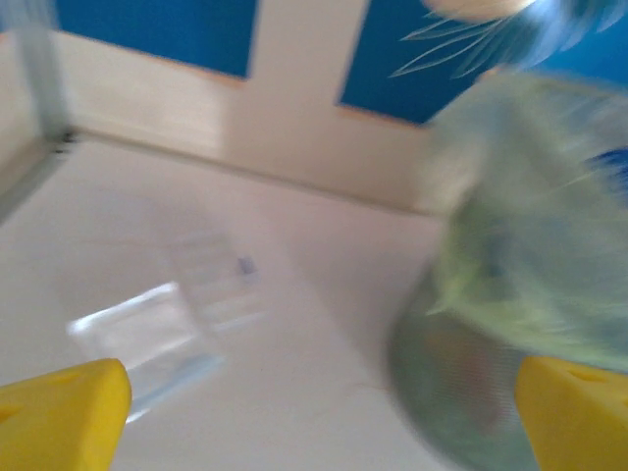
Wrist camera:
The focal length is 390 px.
How far away does the surface at (396, 19) sit from the point where this was shot? 46.0 centimetres
How far away does the surface at (387, 266) sit from the point where this was shot? 51.0 centimetres
Checking: how far is the bin seen at (520, 295) from the surface at (409, 452)? 21.5 centimetres
